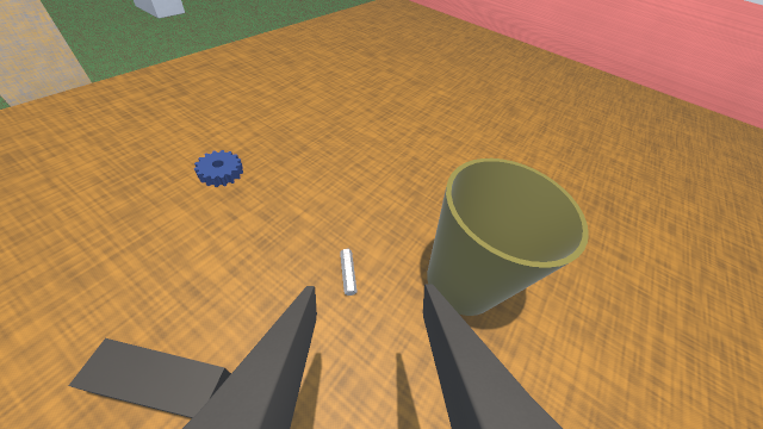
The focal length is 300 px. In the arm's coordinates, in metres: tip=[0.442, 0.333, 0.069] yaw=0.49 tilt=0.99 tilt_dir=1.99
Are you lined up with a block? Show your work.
Block: pixel (149, 378)
Spot straight below the gripper: (356, 359)
Offset right in the image ≈ -0.106 m
Offset up in the image ≈ -0.015 m
Image right, in the arm's axes = (cos(yaw), sin(yaw)) = (cos(0.49), sin(0.49)) = (0.882, 0.471)
Image up, in the arm's axes = (-sin(yaw), cos(yaw)) = (-0.471, 0.882)
Move = offset right × image right + offset up × image up = -0.106 × (0.882, 0.471) + (-0.015) × (-0.471, 0.882) = (-0.086, -0.063) m
Target = tip + move = (0.442, 0.333) + (-0.086, -0.063) = (0.356, 0.270) m
Length of the move = √((-0.086)² + (-0.063)²) = 0.107 m
Lined up (within 0.02 m)? 0.107 ≥ 0.02, so no
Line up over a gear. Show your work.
Gear: pixel (218, 168)
Spot straight below the gripper: (356, 359)
Offset right in the image ≈ -0.124 m
Offset up in the image ≈ 0.152 m
Image right, in the arm's axes = (cos(yaw), sin(yaw)) = (cos(0.49), sin(0.49)) = (0.882, 0.471)
Image up, in the arm's axes = (-sin(yaw), cos(yaw)) = (-0.471, 0.882)
Move = offset right × image right + offset up × image up = -0.124 × (0.882, 0.471) + 0.152 × (-0.471, 0.882) = (-0.181, 0.076) m
Target = tip + move = (0.442, 0.333) + (-0.181, 0.076) = (0.261, 0.409) m
Length of the move = √((-0.181)² + 0.076²) = 0.196 m
Lined up before moving (within 0.02 m)? 0.196 ≥ 0.02, so no
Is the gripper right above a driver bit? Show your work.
Driver bit: pixel (348, 272)
Spot straight below the gripper: (356, 359)
Offset right in the image ≈ -0.007 m
Offset up in the image ≈ 0.056 m
Image right, in the arm's axes = (cos(yaw), sin(yaw)) = (cos(0.49), sin(0.49)) = (0.882, 0.471)
Image up, in the arm's axes = (-sin(yaw), cos(yaw)) = (-0.471, 0.882)
Move = offset right × image right + offset up × image up = -0.007 × (0.882, 0.471) + 0.056 × (-0.471, 0.882) = (-0.033, 0.046) m
Target = tip + move = (0.442, 0.333) + (-0.033, 0.046) = (0.409, 0.379) m
Length of the move = √((-0.033)² + 0.046²) = 0.057 m
Lined up (within 0.02 m)? 0.057 ≥ 0.02, so no
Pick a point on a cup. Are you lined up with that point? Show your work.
Cup: pixel (506, 223)
Spot straight below the gripper: (356, 359)
Offset right in the image ≈ 0.103 m
Offset up in the image ≈ 0.078 m
Image right, in the arm's axes = (cos(yaw), sin(yaw)) = (cos(0.49), sin(0.49)) = (0.882, 0.471)
Image up, in the arm's axes = (-sin(yaw), cos(yaw)) = (-0.471, 0.882)
Move = offset right × image right + offset up × image up = 0.103 × (0.882, 0.471) + 0.078 × (-0.471, 0.882) = (0.054, 0.117) m
Target = tip + move = (0.442, 0.333) + (0.054, 0.117) = (0.496, 0.450) m
Length of the move = √(0.054² + 0.117²) = 0.129 m
Lined up (within 0.02 m)? 0.129 ≥ 0.02, so no
